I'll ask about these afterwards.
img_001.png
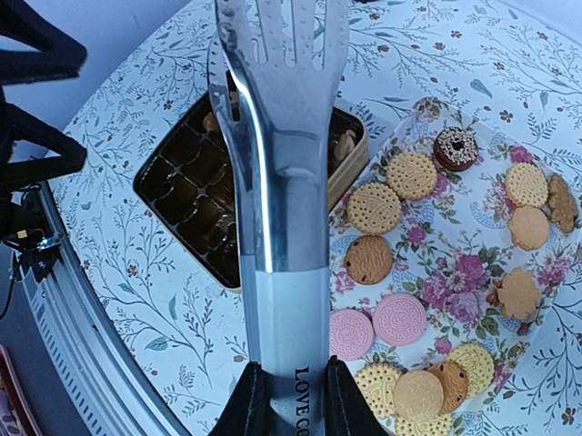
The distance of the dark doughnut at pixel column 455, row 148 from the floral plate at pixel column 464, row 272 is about 11.4 cm.
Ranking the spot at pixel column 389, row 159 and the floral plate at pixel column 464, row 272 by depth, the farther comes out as the spot at pixel column 389, row 159.
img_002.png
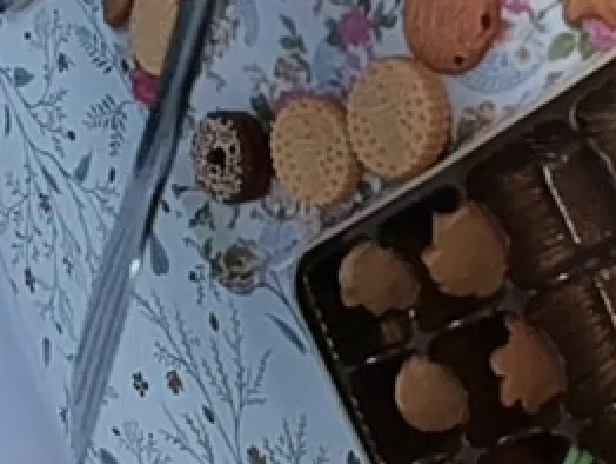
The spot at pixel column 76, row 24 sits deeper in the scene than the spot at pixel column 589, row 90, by 26.2 cm.
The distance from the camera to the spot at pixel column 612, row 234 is 25.3 cm.
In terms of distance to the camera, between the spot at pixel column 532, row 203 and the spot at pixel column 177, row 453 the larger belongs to the spot at pixel column 177, row 453.
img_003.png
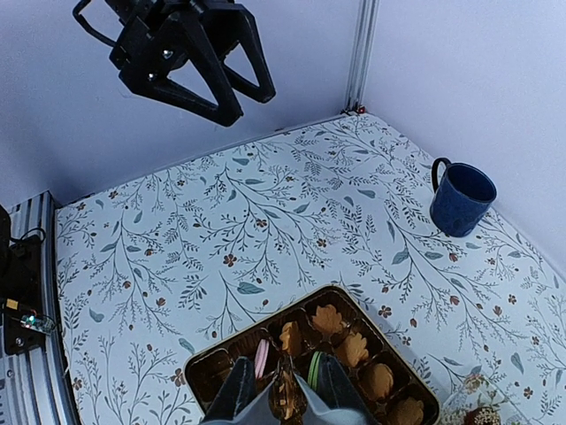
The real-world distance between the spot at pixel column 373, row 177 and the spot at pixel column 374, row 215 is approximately 9.4 cm.
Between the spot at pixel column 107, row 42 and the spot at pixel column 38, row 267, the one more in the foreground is the spot at pixel column 107, row 42.
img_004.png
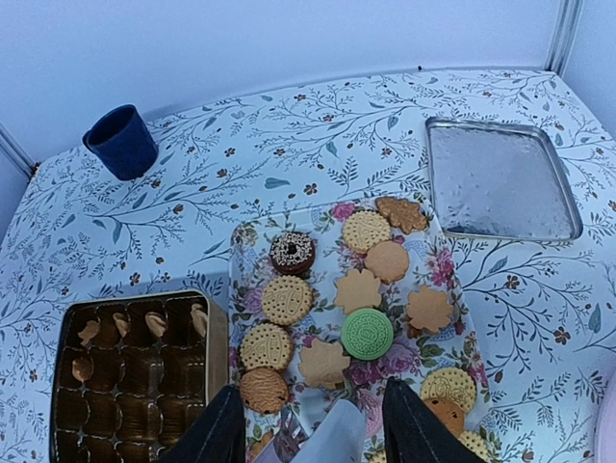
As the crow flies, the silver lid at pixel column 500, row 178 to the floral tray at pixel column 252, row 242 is 29.9 cm.
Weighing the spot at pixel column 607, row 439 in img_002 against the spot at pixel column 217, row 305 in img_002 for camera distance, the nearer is the spot at pixel column 607, row 439 in img_002.
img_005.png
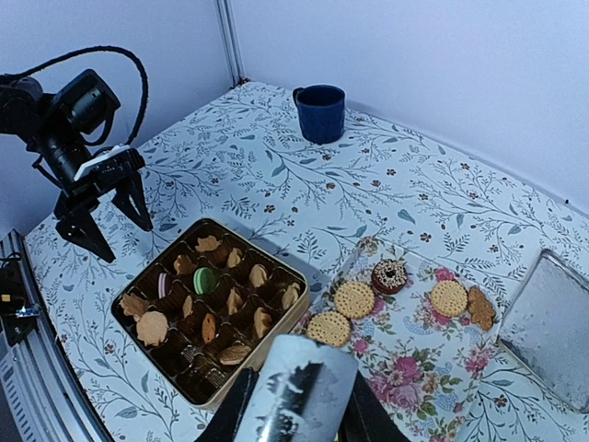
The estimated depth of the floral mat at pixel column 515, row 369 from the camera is 27.5 cm.
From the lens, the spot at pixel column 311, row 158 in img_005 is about 55.1 cm away.
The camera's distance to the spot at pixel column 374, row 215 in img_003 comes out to 44.9 cm.
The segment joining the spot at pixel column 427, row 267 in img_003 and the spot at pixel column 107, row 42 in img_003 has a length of 46.4 cm.
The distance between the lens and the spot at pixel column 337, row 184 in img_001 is 25.2 cm.
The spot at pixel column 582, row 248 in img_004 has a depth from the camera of 27.7 cm.
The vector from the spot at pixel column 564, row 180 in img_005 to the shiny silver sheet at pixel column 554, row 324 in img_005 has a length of 29.6 cm.
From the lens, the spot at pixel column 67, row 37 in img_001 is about 9.0 cm away.
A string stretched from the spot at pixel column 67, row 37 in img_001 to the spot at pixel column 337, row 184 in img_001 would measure 21.3 cm.
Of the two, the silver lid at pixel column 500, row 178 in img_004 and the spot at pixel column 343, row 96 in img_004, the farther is the spot at pixel column 343, row 96 in img_004.
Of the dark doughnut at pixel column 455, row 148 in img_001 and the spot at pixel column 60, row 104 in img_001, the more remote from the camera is the spot at pixel column 60, row 104 in img_001.
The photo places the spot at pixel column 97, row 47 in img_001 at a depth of 48.9 cm.
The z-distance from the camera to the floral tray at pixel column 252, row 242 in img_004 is 34.8 cm.
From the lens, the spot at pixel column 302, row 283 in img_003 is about 36.5 cm away.
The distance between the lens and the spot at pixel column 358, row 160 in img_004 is 39.5 cm.
